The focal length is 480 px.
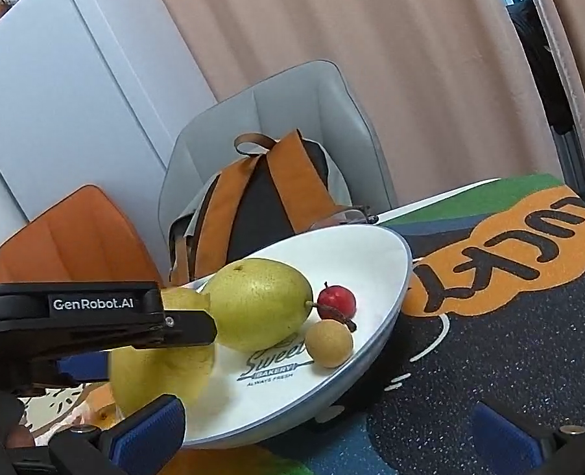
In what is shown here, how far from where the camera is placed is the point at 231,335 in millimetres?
290

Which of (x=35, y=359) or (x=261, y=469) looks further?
(x=261, y=469)

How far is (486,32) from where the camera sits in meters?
1.266

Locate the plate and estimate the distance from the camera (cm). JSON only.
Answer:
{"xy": [377, 273], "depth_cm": 29.6}

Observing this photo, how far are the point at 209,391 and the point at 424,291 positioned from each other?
0.503 ft

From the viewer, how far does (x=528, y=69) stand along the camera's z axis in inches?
51.35

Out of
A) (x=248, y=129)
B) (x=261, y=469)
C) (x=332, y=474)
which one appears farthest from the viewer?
(x=248, y=129)

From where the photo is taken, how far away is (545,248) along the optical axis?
27.5 centimetres

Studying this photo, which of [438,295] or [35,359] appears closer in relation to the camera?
[35,359]

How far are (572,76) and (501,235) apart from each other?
1.257 m

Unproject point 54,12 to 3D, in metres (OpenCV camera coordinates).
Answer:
(-0.596, -0.570, 1.007)

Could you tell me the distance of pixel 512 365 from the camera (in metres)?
0.206

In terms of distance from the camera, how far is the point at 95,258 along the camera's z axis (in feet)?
3.694

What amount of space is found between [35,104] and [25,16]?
0.242 m

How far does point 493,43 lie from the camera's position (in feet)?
4.172

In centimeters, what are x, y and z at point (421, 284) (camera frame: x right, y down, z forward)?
(8.5, 3.1, 31.0)

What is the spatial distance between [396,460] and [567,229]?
0.191 meters

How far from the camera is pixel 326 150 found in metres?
0.765
